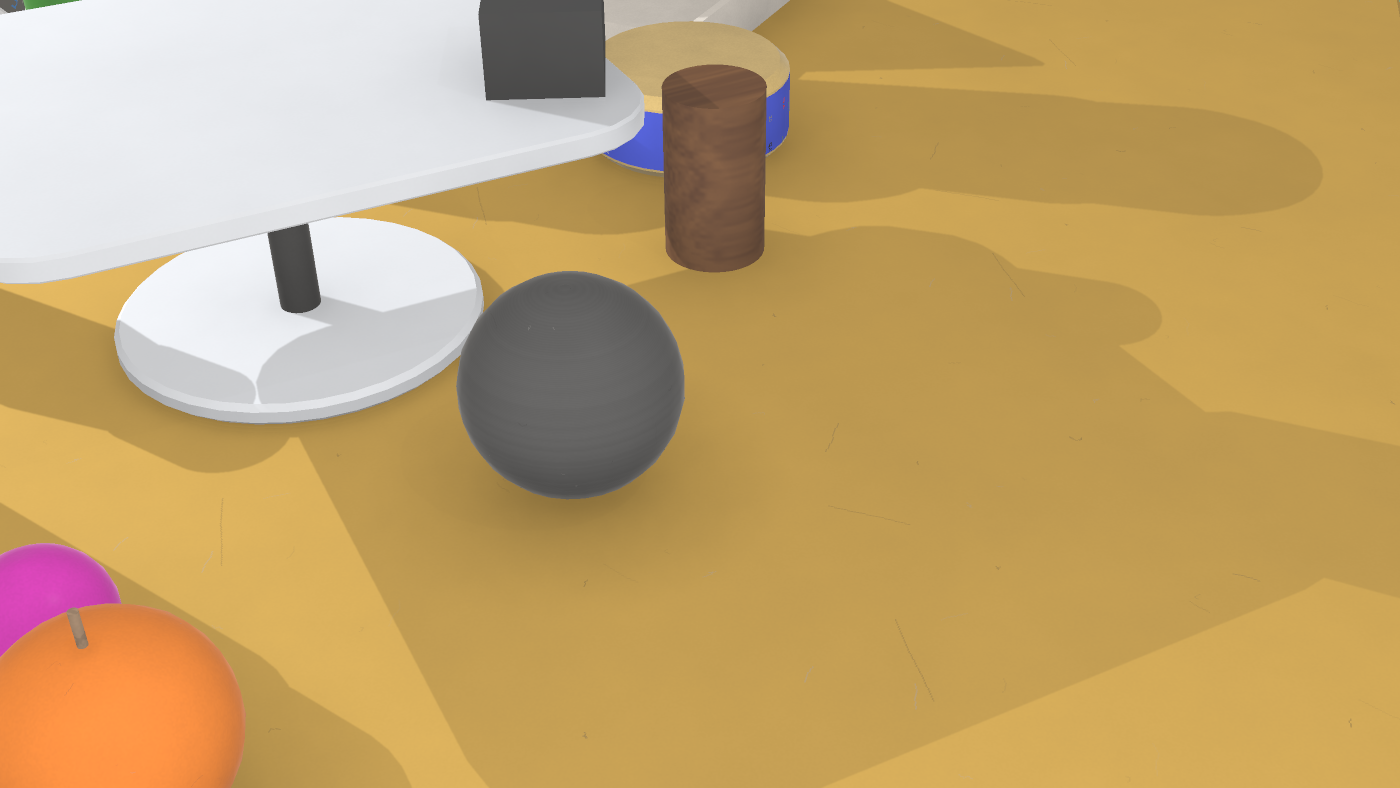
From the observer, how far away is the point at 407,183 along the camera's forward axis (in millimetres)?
468

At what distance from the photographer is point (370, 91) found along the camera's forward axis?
1.684ft

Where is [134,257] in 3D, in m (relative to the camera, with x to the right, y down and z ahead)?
(-0.151, -0.036, 0.442)

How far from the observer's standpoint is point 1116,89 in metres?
0.731

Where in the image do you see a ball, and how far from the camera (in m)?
(570, 385), 0.455 m

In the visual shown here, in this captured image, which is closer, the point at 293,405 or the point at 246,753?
the point at 246,753

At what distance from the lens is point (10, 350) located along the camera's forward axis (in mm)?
567

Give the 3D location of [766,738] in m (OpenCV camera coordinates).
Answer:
(0.017, 0.087, 0.418)

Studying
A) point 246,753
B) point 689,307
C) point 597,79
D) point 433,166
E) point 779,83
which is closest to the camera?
point 246,753

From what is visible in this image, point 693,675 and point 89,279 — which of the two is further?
point 89,279

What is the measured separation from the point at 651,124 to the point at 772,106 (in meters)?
0.051

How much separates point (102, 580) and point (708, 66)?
0.286 meters

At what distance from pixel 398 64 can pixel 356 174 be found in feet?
0.247

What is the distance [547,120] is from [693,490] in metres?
0.119

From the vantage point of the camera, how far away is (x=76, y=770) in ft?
1.161

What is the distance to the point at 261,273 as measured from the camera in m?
0.592

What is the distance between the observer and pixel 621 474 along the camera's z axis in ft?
1.553

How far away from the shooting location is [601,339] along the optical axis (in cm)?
45.9
